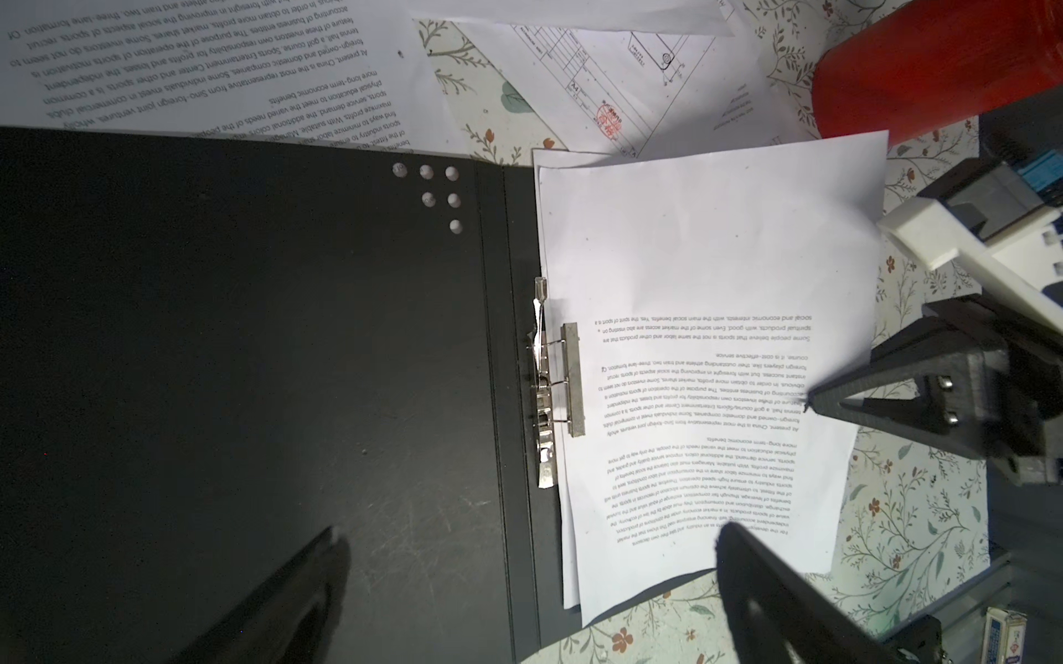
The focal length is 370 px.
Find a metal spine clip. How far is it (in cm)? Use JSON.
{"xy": [570, 333], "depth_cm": 23.9}
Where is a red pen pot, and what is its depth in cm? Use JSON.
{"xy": [950, 58], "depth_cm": 27.9}
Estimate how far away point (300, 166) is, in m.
0.199
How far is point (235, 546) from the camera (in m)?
0.188
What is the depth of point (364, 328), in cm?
21.0
